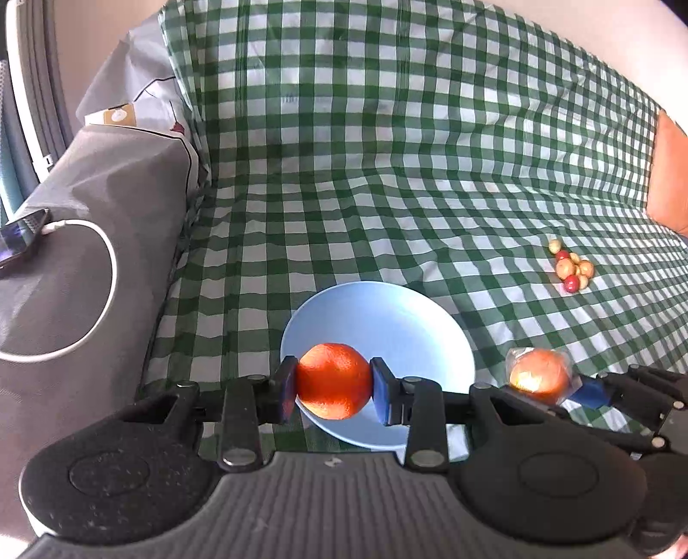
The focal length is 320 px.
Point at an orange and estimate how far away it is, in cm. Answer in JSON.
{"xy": [333, 375], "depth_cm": 12.5}
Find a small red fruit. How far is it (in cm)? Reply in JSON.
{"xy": [572, 284], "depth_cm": 40.7}
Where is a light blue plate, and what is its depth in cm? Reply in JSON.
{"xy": [392, 323], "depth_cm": 34.8}
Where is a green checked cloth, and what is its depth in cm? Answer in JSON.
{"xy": [416, 144], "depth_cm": 56.6}
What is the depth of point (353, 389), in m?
0.124
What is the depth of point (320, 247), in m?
0.438
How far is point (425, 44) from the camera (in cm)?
45.8
